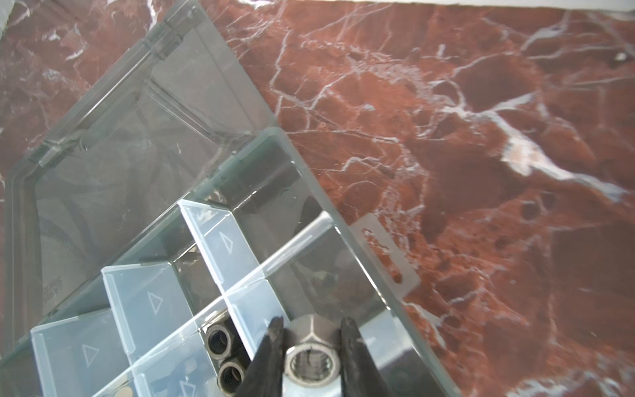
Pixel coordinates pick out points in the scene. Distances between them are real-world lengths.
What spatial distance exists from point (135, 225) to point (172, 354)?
0.421ft

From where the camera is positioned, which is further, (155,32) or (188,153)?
(155,32)

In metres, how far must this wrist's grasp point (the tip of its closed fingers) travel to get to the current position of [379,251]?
0.054

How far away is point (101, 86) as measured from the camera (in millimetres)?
253

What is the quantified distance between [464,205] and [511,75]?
0.304ft

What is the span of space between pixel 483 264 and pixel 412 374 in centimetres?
8.1

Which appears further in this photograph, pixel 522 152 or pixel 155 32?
pixel 155 32

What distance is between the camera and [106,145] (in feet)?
0.813

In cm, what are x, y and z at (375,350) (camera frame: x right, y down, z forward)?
(3.2, 6.7, 10.6)

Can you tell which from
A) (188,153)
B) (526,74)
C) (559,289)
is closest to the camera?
(559,289)

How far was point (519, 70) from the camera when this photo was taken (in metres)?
0.156

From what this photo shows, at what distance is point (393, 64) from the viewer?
0.587 ft

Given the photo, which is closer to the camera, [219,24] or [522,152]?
[522,152]

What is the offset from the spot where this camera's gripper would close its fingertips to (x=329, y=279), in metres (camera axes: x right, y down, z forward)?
(0.016, 0.004, 0.072)

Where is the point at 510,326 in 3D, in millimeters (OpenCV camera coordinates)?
(124, 73, 137)

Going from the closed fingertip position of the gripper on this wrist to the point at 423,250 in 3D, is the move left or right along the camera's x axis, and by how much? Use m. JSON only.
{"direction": "right", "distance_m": 0.080}

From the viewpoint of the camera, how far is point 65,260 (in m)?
0.240

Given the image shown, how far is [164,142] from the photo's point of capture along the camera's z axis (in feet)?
0.746

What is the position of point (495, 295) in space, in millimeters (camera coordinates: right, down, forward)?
(118, 57, 141)

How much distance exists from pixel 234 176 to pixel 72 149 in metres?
0.247

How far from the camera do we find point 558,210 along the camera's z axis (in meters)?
0.139

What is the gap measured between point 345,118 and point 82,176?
0.968ft

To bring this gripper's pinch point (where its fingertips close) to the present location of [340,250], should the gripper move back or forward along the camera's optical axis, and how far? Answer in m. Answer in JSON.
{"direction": "forward", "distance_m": 0.072}

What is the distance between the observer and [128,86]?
24.9 cm

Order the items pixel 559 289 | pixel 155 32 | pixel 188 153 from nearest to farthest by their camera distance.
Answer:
pixel 559 289 < pixel 188 153 < pixel 155 32

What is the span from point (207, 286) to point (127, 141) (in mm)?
175

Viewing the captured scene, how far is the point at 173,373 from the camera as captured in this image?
14.9 cm
